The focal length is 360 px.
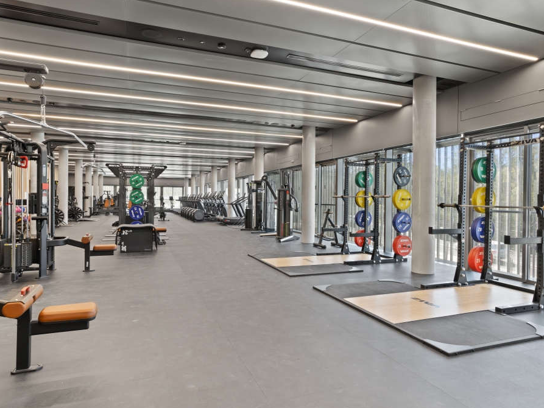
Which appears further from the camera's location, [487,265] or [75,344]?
[487,265]

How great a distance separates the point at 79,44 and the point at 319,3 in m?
3.32

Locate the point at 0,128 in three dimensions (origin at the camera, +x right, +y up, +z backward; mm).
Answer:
(-3379, 946, -4546)

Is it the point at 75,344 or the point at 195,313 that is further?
the point at 195,313

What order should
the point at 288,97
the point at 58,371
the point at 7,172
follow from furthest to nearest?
1. the point at 288,97
2. the point at 7,172
3. the point at 58,371

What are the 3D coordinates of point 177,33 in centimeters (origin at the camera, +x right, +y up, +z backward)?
(-123, 222, -472)

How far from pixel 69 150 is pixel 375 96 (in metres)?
15.0

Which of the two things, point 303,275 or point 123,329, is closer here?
point 123,329

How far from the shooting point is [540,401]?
7.63 ft

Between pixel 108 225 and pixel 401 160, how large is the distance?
45.1 ft

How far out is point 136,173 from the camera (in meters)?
10.0

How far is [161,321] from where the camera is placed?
12.5 ft

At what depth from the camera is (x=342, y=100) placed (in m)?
7.71

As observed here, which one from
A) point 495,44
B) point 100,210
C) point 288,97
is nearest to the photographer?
point 495,44

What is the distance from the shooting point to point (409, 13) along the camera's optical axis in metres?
4.10

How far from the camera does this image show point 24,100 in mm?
8343

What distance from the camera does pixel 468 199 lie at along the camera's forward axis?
22.1ft

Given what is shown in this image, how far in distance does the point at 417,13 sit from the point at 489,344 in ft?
11.6

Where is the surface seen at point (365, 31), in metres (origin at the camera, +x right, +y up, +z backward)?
(1.18, 2.18, -4.56)

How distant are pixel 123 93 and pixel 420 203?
6135 millimetres

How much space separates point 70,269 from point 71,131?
6810 mm

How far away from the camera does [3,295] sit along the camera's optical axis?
15.8ft

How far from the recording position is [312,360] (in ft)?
9.51
